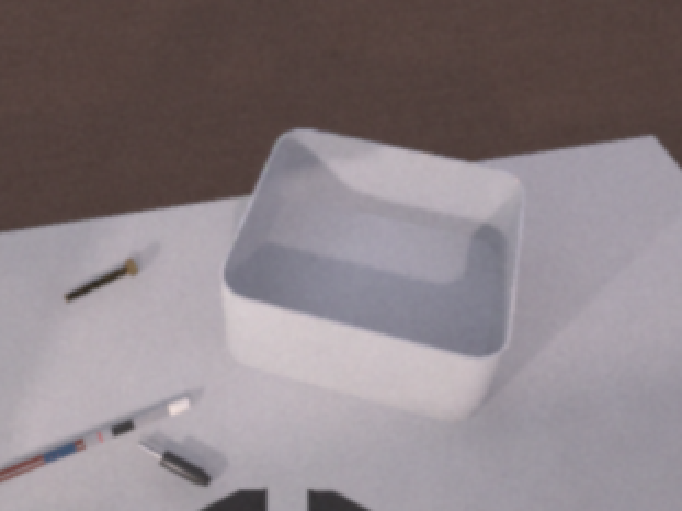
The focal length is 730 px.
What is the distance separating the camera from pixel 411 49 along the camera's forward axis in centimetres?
191.7

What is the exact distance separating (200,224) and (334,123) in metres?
1.197

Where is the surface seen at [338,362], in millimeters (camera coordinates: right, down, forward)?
(-2, 65, 456)

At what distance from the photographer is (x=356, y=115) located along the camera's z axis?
174.3 cm

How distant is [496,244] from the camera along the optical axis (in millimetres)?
555

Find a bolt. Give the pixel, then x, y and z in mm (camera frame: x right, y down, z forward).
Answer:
(104, 279), at (-170, 17, 511)

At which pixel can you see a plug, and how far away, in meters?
(178, 466), 0.436 meters

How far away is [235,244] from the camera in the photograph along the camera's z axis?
1.506ft

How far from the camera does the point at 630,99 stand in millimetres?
1839

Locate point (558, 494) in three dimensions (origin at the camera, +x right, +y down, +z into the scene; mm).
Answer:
(126, 139, 456)

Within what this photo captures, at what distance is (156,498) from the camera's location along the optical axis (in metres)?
0.433

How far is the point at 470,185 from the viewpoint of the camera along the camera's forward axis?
1.728ft

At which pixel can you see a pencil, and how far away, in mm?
(84, 444), 441 mm

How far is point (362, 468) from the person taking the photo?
45.5 centimetres

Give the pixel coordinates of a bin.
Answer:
[376,273]
